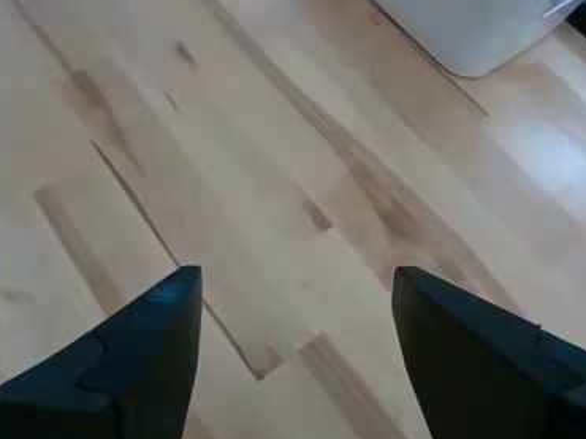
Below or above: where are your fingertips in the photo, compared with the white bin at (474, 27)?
below
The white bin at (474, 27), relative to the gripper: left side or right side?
right
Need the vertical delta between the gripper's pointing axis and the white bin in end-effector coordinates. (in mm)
up 51 millimetres
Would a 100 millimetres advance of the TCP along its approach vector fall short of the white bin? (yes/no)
yes
